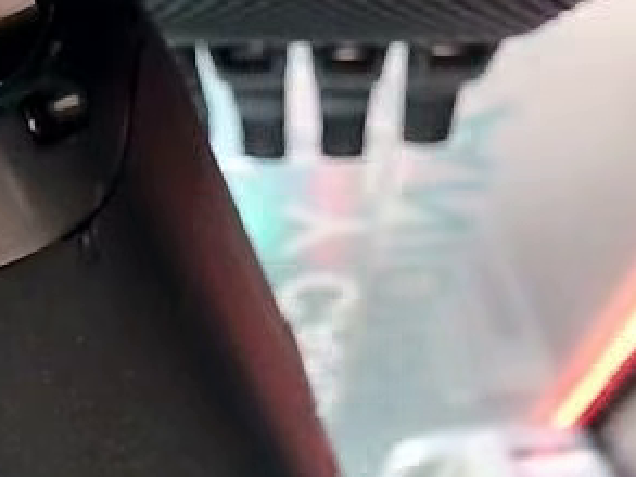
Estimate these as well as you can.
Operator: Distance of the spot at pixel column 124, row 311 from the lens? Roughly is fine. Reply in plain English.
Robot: About 5 centimeters from the camera.
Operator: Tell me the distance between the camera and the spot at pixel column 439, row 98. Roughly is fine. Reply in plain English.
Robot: Estimated at 17 centimeters.
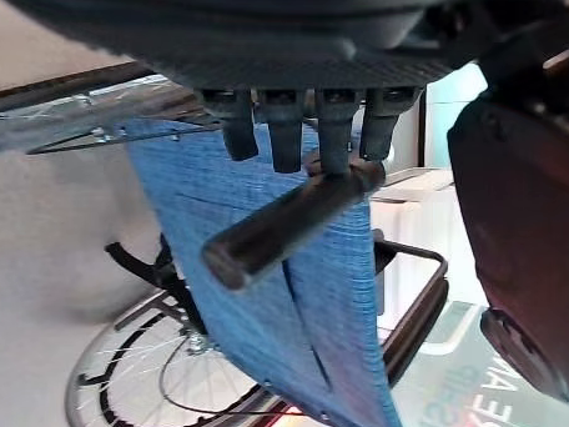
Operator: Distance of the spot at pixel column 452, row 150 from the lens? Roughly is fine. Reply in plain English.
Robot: About 7 centimeters from the camera.
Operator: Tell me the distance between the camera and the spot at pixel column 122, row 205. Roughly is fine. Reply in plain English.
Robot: Estimated at 85 centimeters.
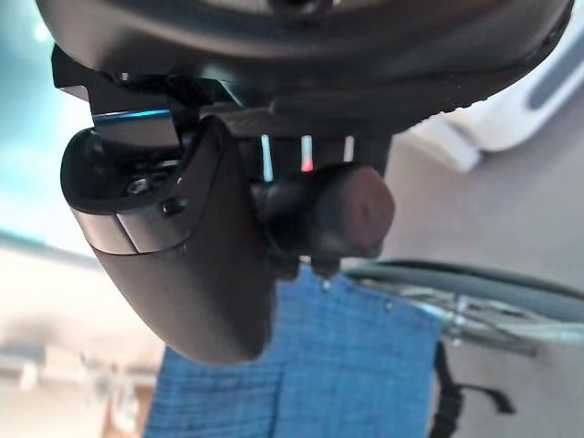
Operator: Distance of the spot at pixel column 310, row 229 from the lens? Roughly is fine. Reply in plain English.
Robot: About 8 centimeters from the camera.
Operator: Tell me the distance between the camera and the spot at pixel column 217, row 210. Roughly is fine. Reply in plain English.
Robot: Estimated at 6 centimeters.
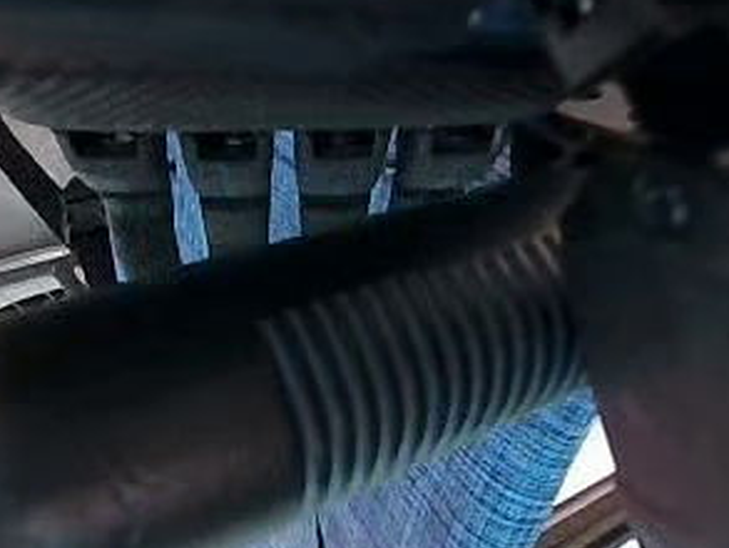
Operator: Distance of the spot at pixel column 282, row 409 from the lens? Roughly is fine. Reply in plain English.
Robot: About 7 centimeters from the camera.
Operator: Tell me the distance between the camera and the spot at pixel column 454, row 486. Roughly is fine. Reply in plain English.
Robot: Estimated at 19 centimeters.
